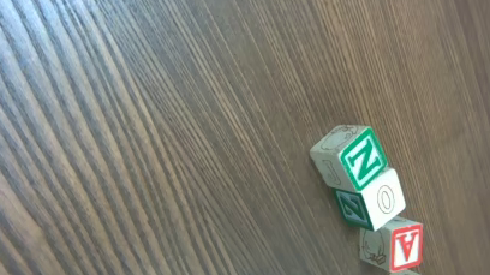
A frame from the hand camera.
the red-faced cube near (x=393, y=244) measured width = 1.6 inches
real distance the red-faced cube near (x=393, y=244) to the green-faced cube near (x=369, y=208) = 1.4 inches
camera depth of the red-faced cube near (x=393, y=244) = 9.9 inches
